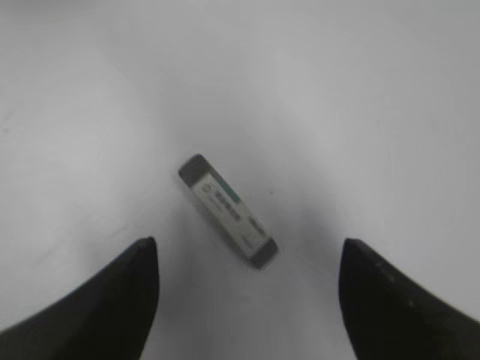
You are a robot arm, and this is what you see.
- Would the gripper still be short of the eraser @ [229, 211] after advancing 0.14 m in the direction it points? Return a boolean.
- False
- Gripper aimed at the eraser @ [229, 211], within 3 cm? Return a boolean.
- True
